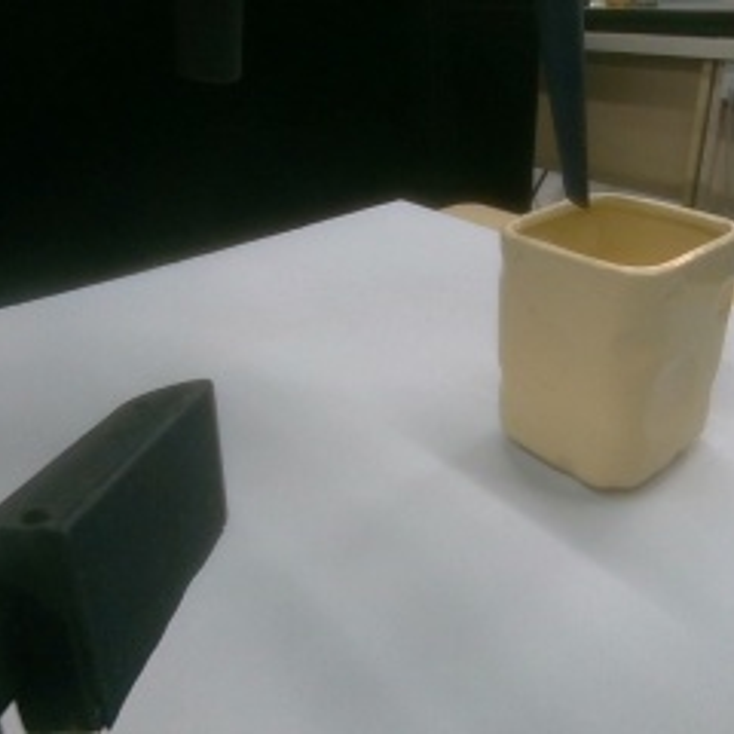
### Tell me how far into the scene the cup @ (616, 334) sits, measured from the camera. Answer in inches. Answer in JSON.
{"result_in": 10.0}

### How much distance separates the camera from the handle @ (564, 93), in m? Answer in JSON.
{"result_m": 0.231}

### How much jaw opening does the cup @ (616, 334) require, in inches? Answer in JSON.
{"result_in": 3.8}

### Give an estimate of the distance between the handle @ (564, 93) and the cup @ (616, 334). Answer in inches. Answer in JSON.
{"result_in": 3.5}

